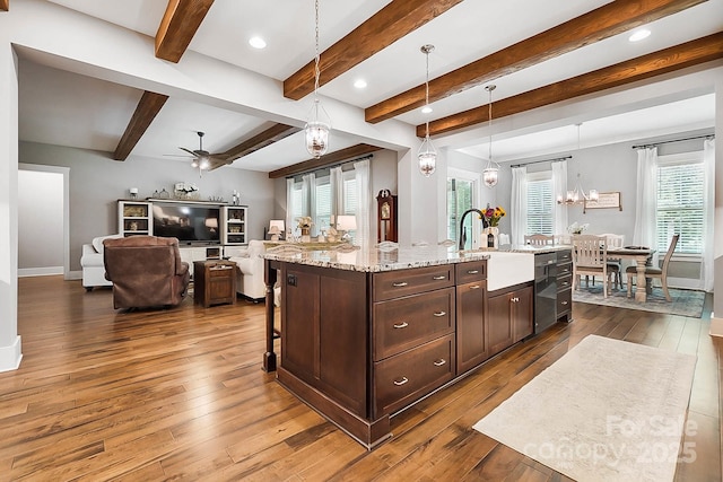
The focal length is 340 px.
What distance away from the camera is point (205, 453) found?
1.64m

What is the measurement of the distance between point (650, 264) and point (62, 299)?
9.81 metres

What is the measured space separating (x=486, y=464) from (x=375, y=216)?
5.85 m

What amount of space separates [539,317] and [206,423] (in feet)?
9.89

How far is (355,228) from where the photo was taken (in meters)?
6.94

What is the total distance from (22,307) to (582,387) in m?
6.64

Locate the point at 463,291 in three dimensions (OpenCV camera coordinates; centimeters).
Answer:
(70, 35, 232)

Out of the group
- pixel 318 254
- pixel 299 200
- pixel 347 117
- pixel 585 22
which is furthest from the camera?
pixel 299 200

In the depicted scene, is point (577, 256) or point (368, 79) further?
point (577, 256)

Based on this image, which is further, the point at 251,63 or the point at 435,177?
the point at 435,177

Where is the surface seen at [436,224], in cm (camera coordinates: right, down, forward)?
(137, -31, 612)

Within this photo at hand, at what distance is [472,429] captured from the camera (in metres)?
1.84

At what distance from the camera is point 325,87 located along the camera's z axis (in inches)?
172

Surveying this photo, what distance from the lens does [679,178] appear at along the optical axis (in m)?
6.26

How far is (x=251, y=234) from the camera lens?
9.95m

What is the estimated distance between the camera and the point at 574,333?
352cm

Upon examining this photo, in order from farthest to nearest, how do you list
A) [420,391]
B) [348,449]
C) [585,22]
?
1. [585,22]
2. [420,391]
3. [348,449]

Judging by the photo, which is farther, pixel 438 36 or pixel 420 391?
pixel 438 36

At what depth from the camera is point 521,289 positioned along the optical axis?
307cm

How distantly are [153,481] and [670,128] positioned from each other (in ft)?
28.4

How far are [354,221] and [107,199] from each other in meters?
5.95

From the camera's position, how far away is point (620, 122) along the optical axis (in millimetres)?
5910

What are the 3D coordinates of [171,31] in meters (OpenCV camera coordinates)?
(-1.58, -1.75, 2.80)
